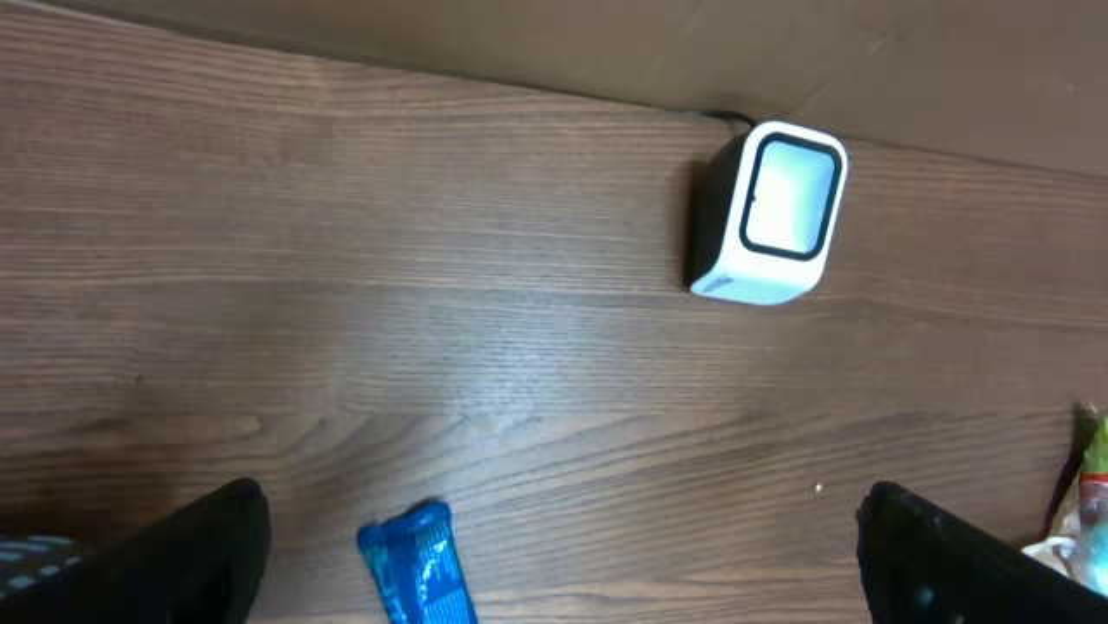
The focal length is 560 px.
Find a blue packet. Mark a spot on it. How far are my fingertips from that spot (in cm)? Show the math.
Where the fingertips would meet: pixel (552, 512), depth ≈ 9.5 cm
Blue packet: pixel (405, 546), depth ≈ 35.6 cm
Forward = object depth - fingertip depth = 35.6 - 9.5 = 26.1 cm
Right of the fingertips ≈ -9.6 cm
Down from the fingertips ≈ 11.4 cm
Total distance = √(forward² + right² + down²) = √(26.1² + (-9.6)² + 11.4²) = 30.1 cm
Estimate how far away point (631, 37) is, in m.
0.396
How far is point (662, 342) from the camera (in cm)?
44.7
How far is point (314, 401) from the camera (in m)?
0.370
